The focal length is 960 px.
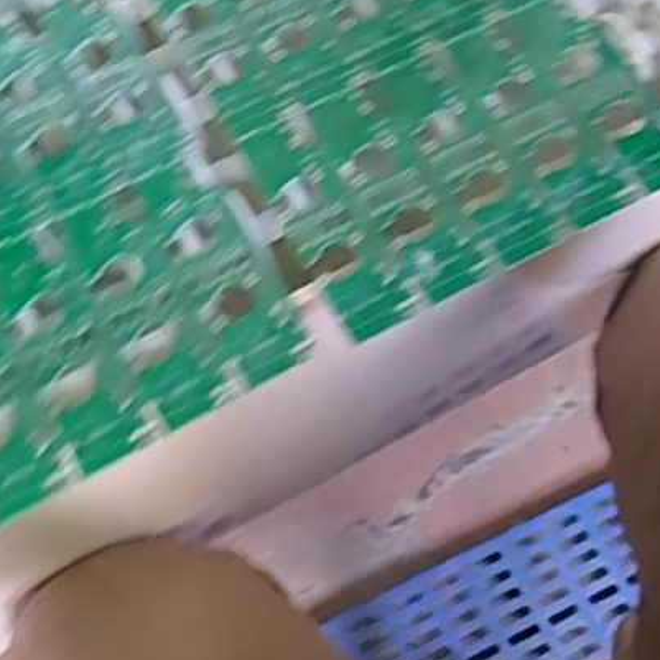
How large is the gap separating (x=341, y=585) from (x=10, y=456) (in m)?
0.967

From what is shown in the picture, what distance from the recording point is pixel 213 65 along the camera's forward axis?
16.82 inches

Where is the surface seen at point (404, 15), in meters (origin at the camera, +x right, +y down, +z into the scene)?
(0.033, -0.141, 0.427)

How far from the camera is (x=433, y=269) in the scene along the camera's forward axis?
38.2 centimetres

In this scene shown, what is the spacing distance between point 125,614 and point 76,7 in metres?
0.311

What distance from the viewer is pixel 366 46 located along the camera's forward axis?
42.7 cm

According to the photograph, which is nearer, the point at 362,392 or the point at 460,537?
the point at 362,392

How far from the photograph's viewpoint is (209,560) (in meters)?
0.555

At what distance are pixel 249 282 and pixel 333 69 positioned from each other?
0.352ft

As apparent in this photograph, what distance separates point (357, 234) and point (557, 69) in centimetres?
11.7

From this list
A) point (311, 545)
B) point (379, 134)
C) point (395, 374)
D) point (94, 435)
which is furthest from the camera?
point (311, 545)

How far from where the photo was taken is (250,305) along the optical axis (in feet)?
1.252

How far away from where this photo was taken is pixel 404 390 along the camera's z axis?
0.639m

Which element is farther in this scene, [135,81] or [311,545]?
[311,545]

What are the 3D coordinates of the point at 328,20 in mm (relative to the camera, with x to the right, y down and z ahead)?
(-1, -141, 432)

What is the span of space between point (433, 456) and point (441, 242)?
0.956m

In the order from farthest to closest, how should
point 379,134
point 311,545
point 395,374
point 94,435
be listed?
point 311,545 → point 395,374 → point 379,134 → point 94,435

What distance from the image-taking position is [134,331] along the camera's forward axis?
379 millimetres

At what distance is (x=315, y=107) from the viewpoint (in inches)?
16.32

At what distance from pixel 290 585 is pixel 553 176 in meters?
0.966

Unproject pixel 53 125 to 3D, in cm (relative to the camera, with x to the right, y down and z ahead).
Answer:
(-12.1, -8.9, 41.7)

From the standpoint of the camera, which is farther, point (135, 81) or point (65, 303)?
point (135, 81)

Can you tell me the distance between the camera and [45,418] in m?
0.365
